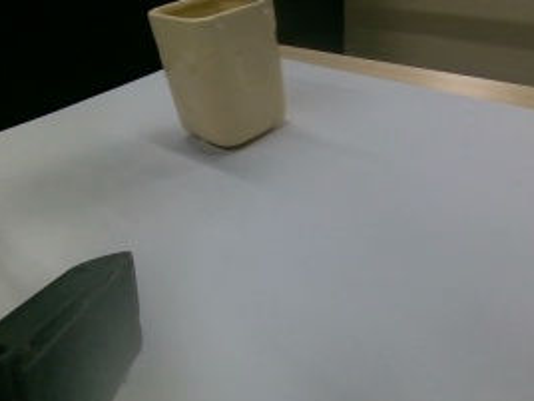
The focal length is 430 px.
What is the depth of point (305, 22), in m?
1.150
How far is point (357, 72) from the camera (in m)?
0.538
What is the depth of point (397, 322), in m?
0.216
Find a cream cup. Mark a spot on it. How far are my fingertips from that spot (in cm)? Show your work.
Where the fingertips would meet: at (340, 264), depth ≈ 11.2 cm
Cream cup: at (222, 68), depth ≈ 33.1 cm
Ahead = object depth - fingertip depth = 33.1 - 11.2 = 21.9 cm
Right of the fingertips ≈ -7.3 cm
Down from the fingertips ≈ -13.7 cm
Straight-line distance = √(ahead² + right² + down²) = √(21.9² + (-7.3)² + (-13.7)²) = 26.8 cm
